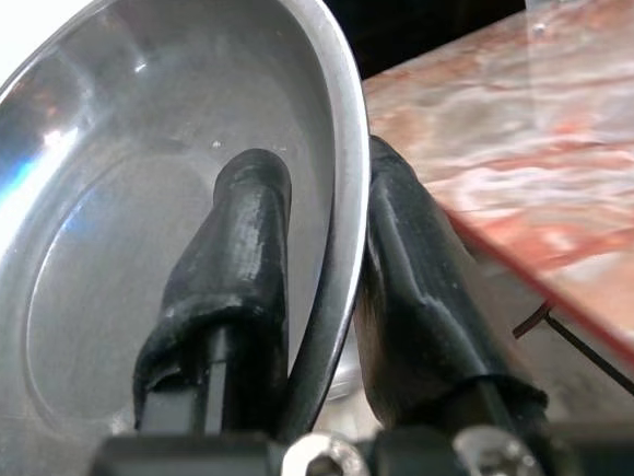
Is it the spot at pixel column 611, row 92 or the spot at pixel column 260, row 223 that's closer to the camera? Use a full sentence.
For the spot at pixel column 611, row 92 versus the spot at pixel column 260, row 223, closer to the camera is the spot at pixel column 260, row 223.
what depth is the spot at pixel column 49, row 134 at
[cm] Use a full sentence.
The range from the camera to the spot at pixel column 49, row 134 is 17.8 cm.
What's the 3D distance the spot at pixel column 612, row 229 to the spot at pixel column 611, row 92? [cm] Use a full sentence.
Taking depth into account, the spot at pixel column 612, row 229 and the spot at pixel column 611, row 92 are 21.0 cm apart.
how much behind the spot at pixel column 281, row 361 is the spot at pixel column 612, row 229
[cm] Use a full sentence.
Compared with the spot at pixel column 281, row 361, the spot at pixel column 612, row 229 is farther from the lens by 20.5 cm.
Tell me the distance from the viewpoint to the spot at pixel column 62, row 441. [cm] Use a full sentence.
Looking through the camera, the spot at pixel column 62, row 441 is about 13.3 cm away.
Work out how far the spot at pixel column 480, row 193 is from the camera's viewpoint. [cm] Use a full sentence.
The estimated depth of the spot at pixel column 480, row 193 from the camera is 35.2 cm.
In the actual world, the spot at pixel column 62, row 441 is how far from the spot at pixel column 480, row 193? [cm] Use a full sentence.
Measured point to point, the spot at pixel column 62, row 441 and the spot at pixel column 480, row 193 are 31.8 cm apart.
